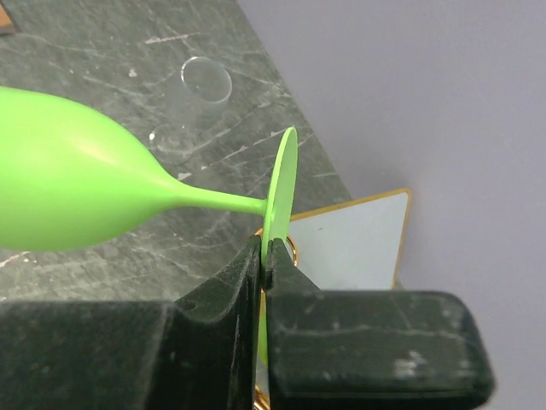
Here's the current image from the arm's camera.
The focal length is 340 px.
Query: What's the z-distance of point (455, 26) from the camera?
Result: 419 mm
Query: Now determine: point (392, 396) or point (438, 126), which is farther from the camera?
Result: point (438, 126)
Query: Let me know the depth of point (67, 211).
Result: 140 mm
Query: So how far away from us is point (435, 258) in this picture?
Result: 596 mm
